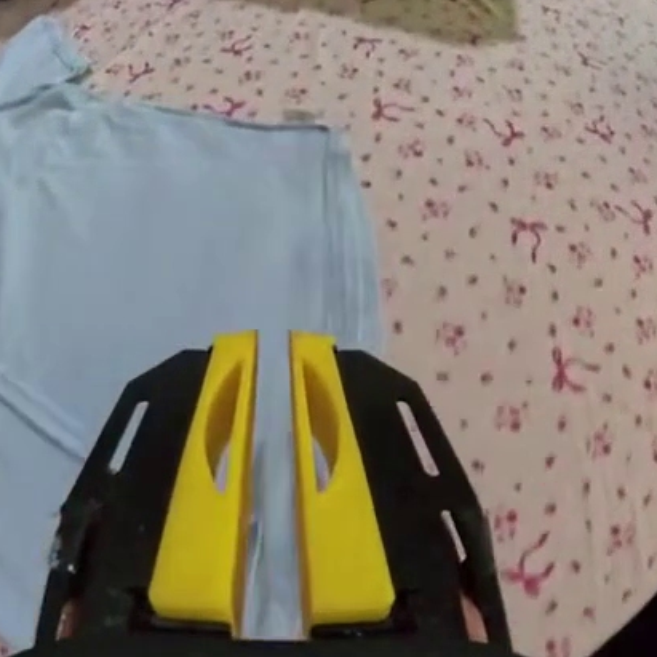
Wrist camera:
3D distance between pixel <72, 397> and the blue short sleeve shirt @ <104, 234>: 10 centimetres
greater camera distance (pixel <557, 464>, pixel <577, 237>): Pixel <577, 237>
camera depth of the blue short sleeve shirt @ <104, 234>: 25 centimetres
the bed @ <584, 234>/pixel <386, 573> farther from lens: The bed @ <584, 234>
pixel <360, 550> depth from viewpoint: 7 centimetres
pixel <360, 550> ↔ the bed @ <584, 234> distance: 26 centimetres
Euclidean distance pixel <577, 237> to pixel <83, 75>: 40 centimetres
camera-to-pixel <72, 397> distance: 21 centimetres
